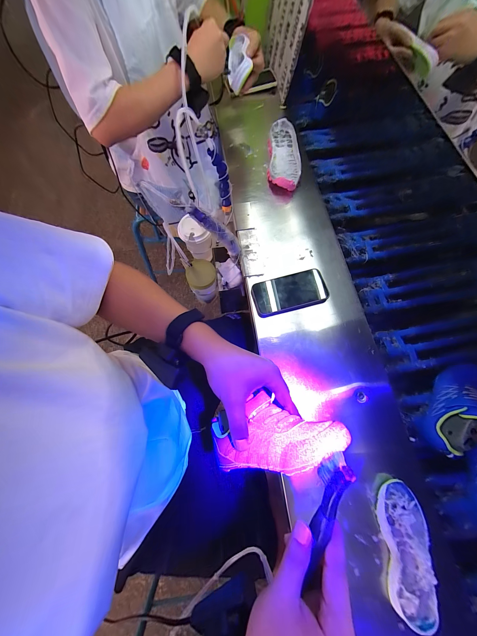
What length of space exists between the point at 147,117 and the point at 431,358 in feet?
2.690

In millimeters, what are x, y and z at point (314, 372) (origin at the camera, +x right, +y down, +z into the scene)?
(169, 122, 503)

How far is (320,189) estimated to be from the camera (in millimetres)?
676

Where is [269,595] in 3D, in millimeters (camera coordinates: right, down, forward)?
(28, 246, 200)

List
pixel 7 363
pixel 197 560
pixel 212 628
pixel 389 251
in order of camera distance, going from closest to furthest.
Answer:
pixel 7 363 < pixel 212 628 < pixel 197 560 < pixel 389 251

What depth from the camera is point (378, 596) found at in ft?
1.166

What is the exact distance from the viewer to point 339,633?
0.176 m

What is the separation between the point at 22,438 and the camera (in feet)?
0.593

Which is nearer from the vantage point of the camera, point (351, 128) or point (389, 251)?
point (389, 251)

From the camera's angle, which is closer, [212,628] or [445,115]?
[212,628]

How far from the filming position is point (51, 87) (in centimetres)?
79.1

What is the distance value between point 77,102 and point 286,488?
0.851 meters

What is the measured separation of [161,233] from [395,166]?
35.20 inches

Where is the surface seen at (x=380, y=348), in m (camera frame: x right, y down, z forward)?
(0.320, 0.068, 0.509)

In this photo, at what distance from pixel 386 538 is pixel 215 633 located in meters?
0.294

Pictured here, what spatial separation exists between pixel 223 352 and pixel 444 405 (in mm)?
450

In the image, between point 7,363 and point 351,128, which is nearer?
point 7,363

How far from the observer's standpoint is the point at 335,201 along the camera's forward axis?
66.5 centimetres

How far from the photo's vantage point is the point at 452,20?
0.522 m

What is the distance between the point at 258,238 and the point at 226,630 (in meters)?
0.620

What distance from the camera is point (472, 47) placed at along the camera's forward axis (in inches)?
21.67

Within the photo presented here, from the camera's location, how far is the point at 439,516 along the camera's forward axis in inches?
16.04

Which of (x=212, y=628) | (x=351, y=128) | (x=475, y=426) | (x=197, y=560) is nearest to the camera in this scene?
(x=212, y=628)
